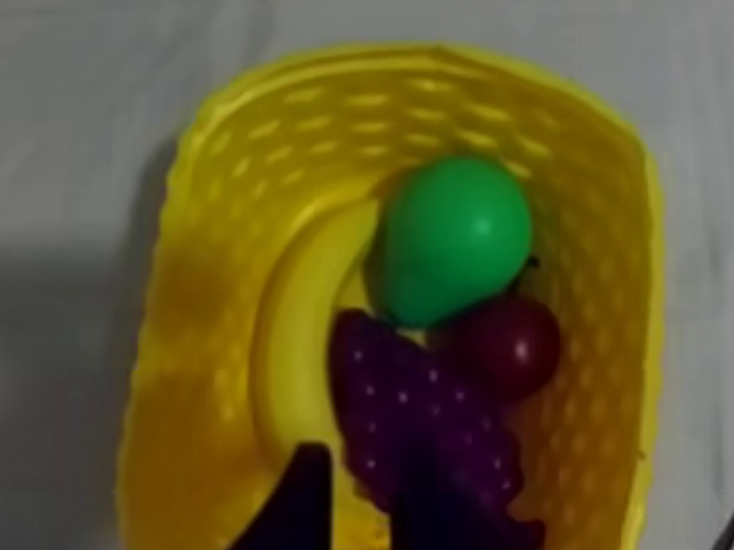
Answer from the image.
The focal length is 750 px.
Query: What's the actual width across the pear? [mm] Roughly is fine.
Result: 83 mm.
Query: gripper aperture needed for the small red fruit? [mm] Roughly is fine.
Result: 47 mm.
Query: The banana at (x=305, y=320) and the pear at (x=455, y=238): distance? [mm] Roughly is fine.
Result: 76 mm.
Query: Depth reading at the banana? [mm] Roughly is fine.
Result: 331 mm.
